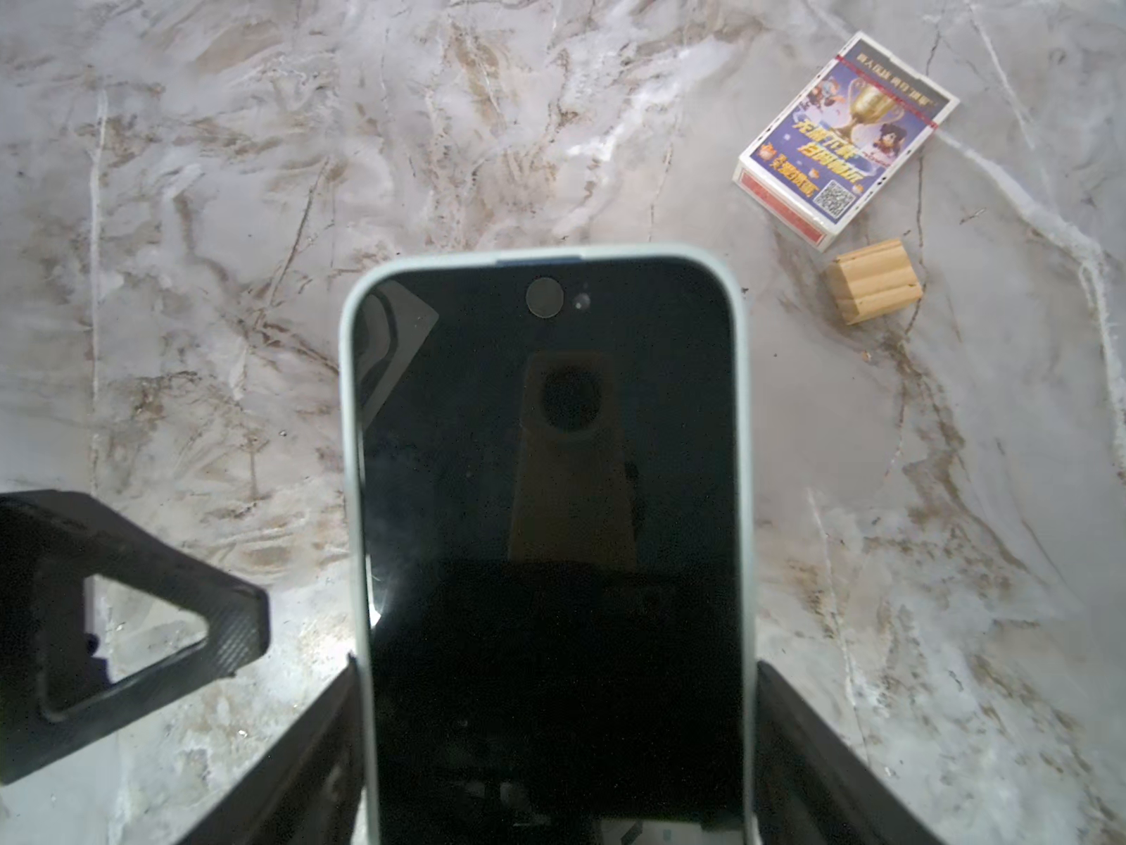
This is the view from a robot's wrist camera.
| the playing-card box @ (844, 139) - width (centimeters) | 5.9 |
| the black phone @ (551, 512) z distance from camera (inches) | 3.4 |
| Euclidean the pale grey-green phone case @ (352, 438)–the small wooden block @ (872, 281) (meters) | 0.237 |
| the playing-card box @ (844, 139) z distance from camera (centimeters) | 23.0 |
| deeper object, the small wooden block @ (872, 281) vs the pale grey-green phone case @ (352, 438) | small wooden block |
